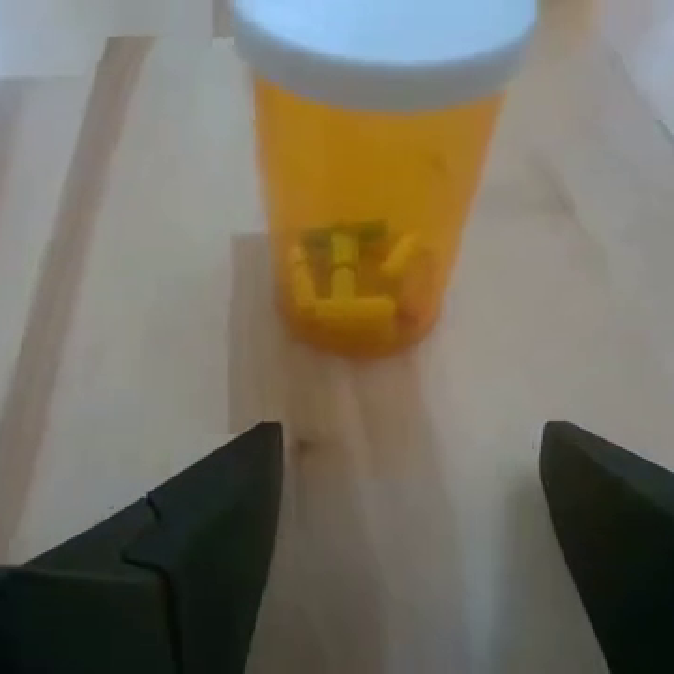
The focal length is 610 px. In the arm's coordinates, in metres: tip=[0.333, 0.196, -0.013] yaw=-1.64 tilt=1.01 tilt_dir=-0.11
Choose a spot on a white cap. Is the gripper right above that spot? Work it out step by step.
White cap: at (373, 55)
Spot straight below the gripper: (410, 458)
Offset right in the image ≈ -0.012 m
Offset up in the image ≈ 0.021 m
Image right, in the arm's axes = (cos(yaw), sin(yaw)) = (cos(-1.64), sin(-1.64)) = (-0.069, -0.998)
Image up, in the arm's axes = (-sin(yaw), cos(yaw)) = (0.998, -0.069)
Move = offset right × image right + offset up × image up = -0.012 × (-0.069, -0.998) + 0.021 × (0.998, -0.069) = (0.022, 0.011) m
New position = tip + move = (0.333, 0.196) + (0.022, 0.011) = (0.355, 0.207) m
Length of the move = √(0.022² + 0.011²) = 0.025 m
Lined up (within 0.02 m)? 0.025 ≥ 0.02, so no
